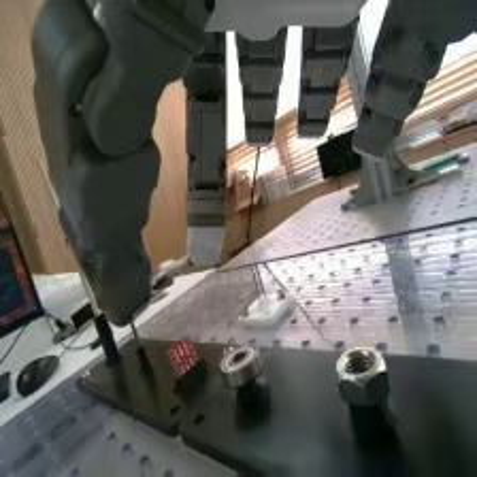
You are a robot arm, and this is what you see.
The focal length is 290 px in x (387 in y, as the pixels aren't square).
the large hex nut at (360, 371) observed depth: 0.120 m
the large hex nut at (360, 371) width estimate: 0.017 m
